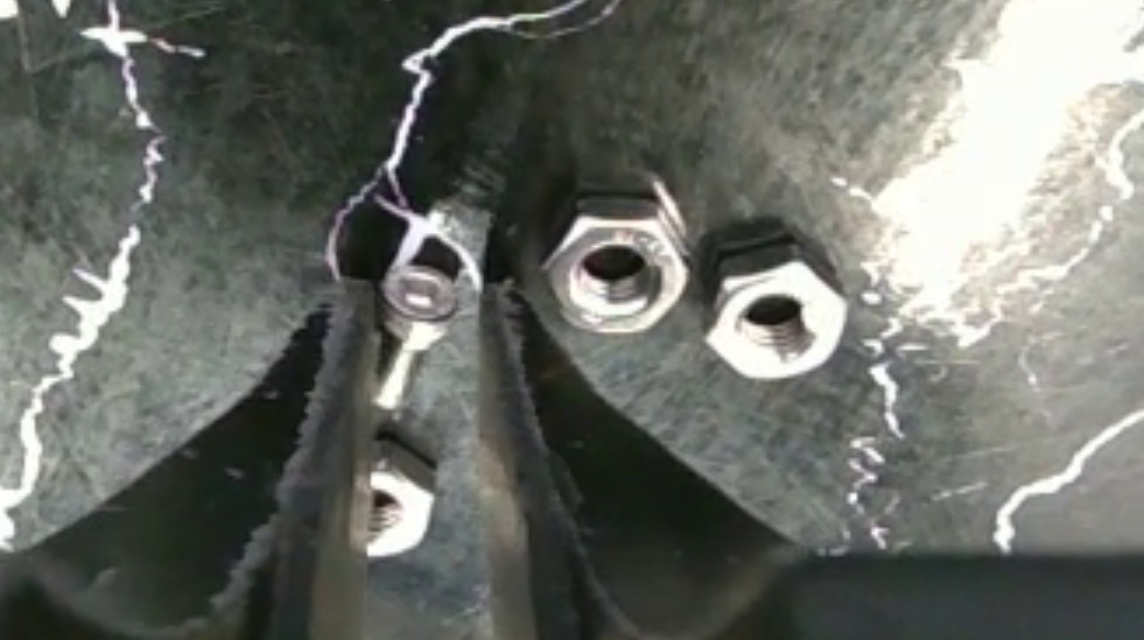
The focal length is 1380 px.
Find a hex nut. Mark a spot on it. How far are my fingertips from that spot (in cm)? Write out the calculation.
Where the fingertips would meet: pixel (420, 319), depth ≈ 14.9 cm
Hex nut: pixel (778, 316), depth ≈ 14.8 cm
Ahead = object depth − fingertip depth = 14.8 − 14.9 = -0.1 cm
Right of the fingertips ≈ 3.9 cm
Down from the fingertips ≈ 0.0 cm
Distance = √(ahead² + right² + down²) = √((-0.1)² + 3.9² + 0.0²) = 3.9 cm
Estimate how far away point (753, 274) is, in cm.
14.1
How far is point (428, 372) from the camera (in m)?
0.16
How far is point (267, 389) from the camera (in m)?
0.11
